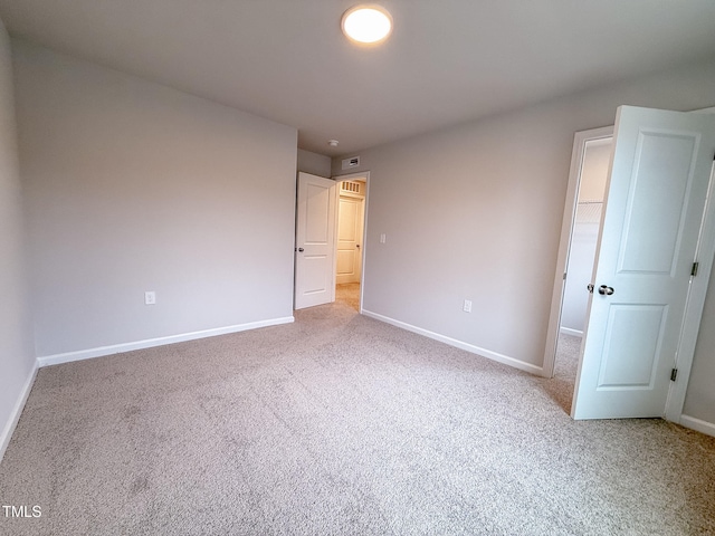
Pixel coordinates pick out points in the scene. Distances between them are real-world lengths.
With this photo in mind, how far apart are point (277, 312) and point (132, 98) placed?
2608 millimetres

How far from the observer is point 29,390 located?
195 centimetres

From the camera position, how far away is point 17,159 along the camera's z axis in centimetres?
203

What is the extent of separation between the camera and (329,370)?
2490 mm

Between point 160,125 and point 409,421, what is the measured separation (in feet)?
10.9

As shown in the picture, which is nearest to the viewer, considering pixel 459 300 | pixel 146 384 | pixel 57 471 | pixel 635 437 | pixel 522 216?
pixel 57 471

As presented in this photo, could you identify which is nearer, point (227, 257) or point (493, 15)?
point (493, 15)

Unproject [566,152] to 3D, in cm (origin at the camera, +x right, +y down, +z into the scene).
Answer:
(179, -99, 237)

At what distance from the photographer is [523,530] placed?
1174 mm

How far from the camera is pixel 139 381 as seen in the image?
216cm

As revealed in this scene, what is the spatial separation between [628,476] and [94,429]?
9.83 feet

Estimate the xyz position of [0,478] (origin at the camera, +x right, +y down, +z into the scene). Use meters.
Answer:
(-1.66, 0.98, 1.29)

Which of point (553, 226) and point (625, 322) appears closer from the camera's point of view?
point (625, 322)

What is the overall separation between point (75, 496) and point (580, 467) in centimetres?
249

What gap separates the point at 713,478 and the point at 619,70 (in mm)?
2598

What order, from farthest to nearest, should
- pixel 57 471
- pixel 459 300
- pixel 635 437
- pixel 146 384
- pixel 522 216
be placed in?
1. pixel 459 300
2. pixel 522 216
3. pixel 146 384
4. pixel 635 437
5. pixel 57 471

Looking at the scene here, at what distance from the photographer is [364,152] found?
4.17 meters

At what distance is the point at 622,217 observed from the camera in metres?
1.81

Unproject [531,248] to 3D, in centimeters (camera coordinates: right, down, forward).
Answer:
(164, -18, 262)

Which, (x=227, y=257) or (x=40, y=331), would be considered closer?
(x=40, y=331)

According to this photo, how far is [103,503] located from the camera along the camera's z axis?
47.4 inches

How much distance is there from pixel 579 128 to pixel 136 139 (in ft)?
12.6

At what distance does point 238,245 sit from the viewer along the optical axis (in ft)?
10.7
